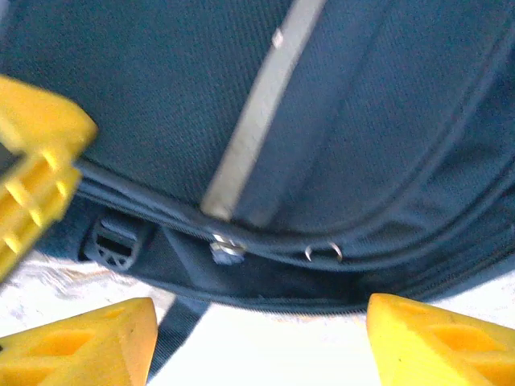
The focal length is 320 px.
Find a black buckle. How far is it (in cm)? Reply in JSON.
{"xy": [117, 239], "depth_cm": 17.4}
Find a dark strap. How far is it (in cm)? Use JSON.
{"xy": [179, 322], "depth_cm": 21.7}
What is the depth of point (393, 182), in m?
0.105
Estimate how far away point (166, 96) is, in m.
0.112
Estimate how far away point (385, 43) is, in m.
0.100
